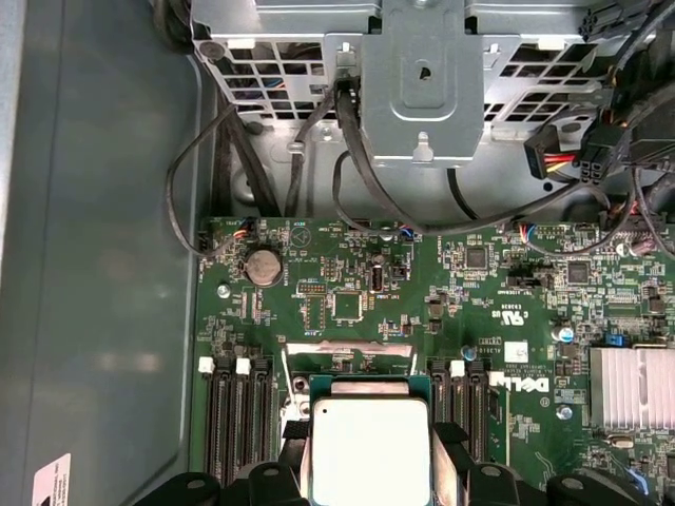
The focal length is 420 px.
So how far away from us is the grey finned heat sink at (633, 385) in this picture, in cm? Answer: The depth is 22.2 centimetres.
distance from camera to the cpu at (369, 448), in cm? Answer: Approximately 14.0 centimetres.
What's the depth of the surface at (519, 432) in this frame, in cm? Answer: 23.1 centimetres from the camera.
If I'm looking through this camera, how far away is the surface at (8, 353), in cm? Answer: Somewhere near 11.4 centimetres.
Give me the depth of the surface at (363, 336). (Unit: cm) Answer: Roughly 23.9 centimetres from the viewpoint.
